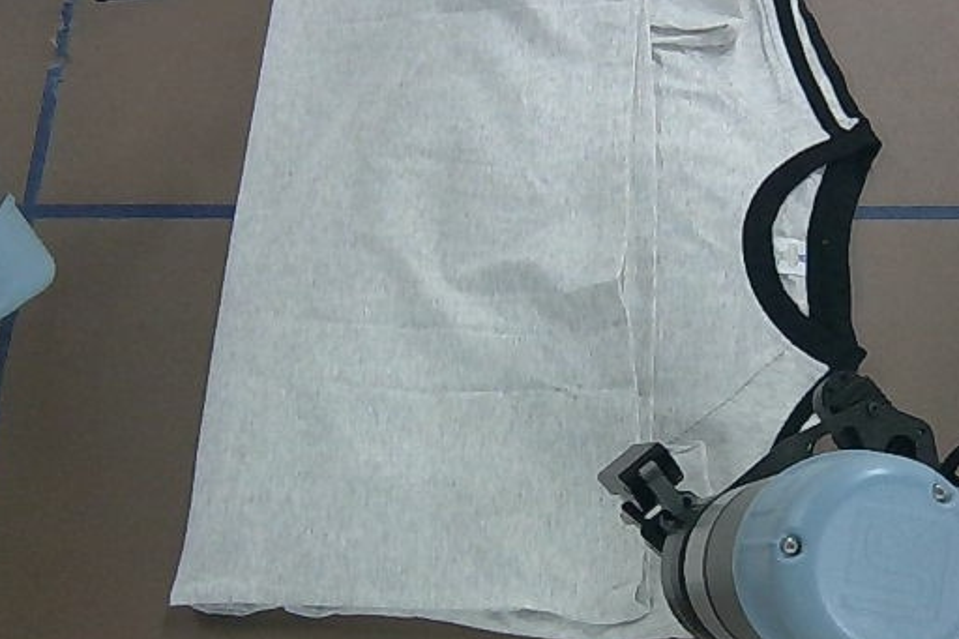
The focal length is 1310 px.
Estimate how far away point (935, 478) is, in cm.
43.0
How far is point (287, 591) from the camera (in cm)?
78.9
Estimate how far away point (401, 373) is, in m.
0.851
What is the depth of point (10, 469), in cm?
82.6
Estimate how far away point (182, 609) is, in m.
0.798
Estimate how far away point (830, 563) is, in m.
0.418
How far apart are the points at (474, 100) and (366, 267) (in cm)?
14.7
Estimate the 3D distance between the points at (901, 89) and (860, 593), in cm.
59.5
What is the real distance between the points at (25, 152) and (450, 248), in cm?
30.5
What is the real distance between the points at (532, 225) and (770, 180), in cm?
16.6
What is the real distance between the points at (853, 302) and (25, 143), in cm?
58.0
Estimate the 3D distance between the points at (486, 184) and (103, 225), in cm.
26.1
